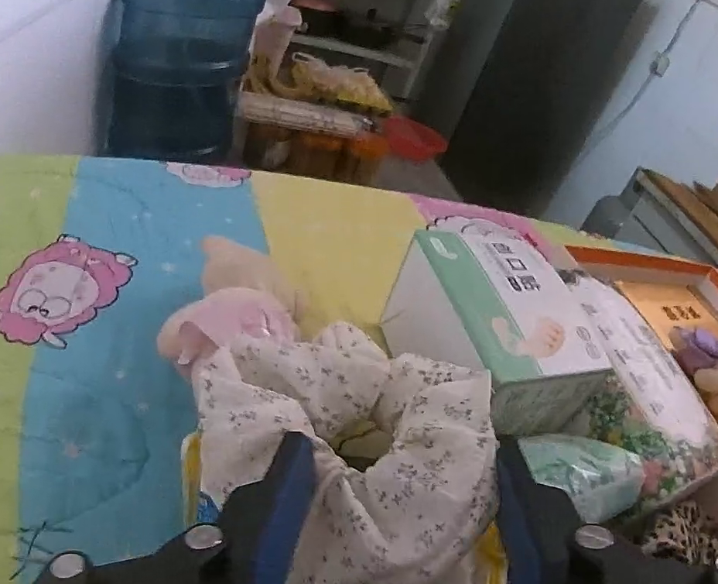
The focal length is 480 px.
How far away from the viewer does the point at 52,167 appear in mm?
287

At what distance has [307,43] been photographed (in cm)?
178.1

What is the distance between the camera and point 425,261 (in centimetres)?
21.3

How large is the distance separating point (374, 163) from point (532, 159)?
1458 millimetres

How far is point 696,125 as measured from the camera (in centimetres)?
152.8

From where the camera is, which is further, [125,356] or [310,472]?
[125,356]

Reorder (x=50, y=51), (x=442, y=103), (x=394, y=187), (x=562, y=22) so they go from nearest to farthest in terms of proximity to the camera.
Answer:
(x=50, y=51)
(x=394, y=187)
(x=562, y=22)
(x=442, y=103)

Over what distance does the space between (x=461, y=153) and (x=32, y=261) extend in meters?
2.007

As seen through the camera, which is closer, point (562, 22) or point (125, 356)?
point (125, 356)

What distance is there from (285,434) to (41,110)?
55.5 cm

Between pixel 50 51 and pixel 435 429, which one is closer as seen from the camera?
pixel 435 429

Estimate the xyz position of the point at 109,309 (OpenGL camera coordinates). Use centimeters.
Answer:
(-12.6, -0.7, -21.8)

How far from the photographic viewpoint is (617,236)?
53.35 inches

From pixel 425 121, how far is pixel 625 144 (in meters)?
0.956

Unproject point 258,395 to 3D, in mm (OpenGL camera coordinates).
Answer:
(-29, -29, -132)

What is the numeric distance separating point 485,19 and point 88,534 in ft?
6.971

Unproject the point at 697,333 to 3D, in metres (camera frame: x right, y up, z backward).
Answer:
(0.249, -0.027, -0.288)

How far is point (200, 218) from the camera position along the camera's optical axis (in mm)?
290

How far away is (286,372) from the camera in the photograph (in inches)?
5.63

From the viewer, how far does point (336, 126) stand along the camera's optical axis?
36.63 inches

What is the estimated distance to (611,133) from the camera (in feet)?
6.502

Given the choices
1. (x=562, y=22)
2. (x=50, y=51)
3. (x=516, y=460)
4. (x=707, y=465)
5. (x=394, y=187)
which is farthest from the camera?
(x=562, y=22)

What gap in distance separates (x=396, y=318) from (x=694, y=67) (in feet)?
6.957
